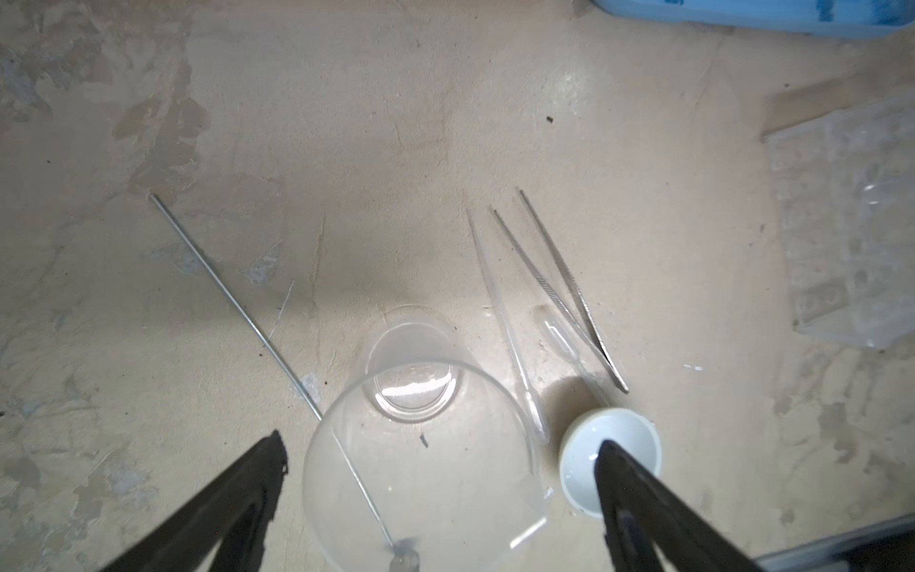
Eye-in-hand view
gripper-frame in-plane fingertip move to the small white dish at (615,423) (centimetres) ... right by 11.0; down by 7.6
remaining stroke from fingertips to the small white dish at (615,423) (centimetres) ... 7.5
